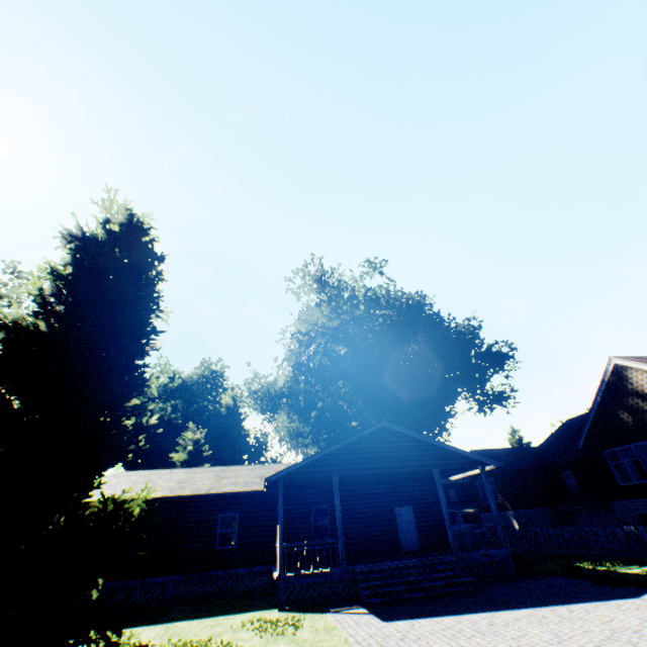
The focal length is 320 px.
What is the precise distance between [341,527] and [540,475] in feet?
89.5

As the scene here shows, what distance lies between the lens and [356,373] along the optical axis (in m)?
31.5

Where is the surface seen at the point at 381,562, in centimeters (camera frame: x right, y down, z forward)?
(257, 1058, 1432)

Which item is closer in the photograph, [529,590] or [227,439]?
[529,590]

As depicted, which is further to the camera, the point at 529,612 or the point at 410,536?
the point at 410,536

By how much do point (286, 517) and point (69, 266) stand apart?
15.8 m

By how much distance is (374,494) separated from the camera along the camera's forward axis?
19.2m

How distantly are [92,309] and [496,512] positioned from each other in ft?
60.1

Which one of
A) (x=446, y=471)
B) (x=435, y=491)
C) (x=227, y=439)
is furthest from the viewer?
(x=227, y=439)

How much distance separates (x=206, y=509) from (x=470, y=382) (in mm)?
32375

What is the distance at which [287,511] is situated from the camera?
1805 centimetres

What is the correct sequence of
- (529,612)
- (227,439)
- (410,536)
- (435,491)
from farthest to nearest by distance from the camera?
1. (227,439)
2. (435,491)
3. (410,536)
4. (529,612)

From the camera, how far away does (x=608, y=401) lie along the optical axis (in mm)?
21172

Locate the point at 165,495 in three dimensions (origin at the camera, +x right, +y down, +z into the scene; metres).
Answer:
(-8.00, 8.72, 16.36)

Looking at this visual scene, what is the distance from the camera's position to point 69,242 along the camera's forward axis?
35.8 feet

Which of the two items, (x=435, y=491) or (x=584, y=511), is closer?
(x=435, y=491)

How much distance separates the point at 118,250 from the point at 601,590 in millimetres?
19495

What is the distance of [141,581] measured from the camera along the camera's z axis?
1538cm

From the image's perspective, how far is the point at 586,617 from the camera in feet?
27.6

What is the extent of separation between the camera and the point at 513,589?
1202 cm

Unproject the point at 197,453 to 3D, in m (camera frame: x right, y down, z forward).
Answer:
(-16.13, 16.65, 41.47)

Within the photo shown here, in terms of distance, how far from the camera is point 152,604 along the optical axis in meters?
15.2

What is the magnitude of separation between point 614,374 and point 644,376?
5.55ft
